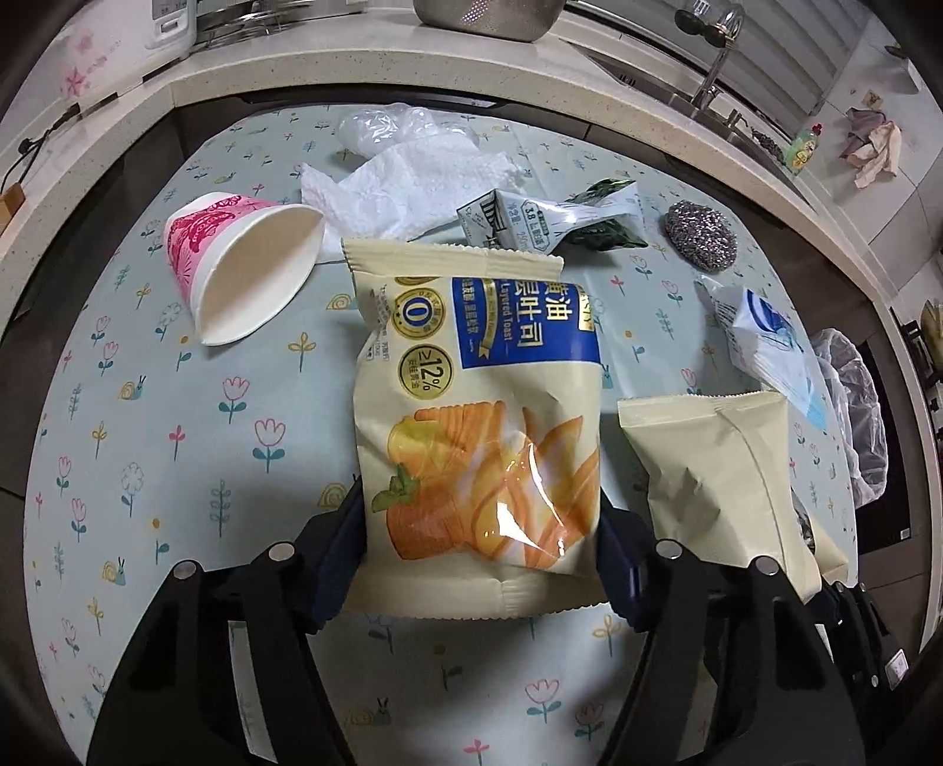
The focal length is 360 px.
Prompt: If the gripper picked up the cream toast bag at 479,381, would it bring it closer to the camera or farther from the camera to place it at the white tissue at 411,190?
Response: farther

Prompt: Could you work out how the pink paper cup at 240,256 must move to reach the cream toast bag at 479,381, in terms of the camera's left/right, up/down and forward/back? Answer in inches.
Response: right 4, down 2, back 1

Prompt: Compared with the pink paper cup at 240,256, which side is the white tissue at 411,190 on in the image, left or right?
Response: right

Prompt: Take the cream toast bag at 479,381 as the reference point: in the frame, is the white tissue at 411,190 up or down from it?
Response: up

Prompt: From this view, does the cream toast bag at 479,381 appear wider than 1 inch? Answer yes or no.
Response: Yes.

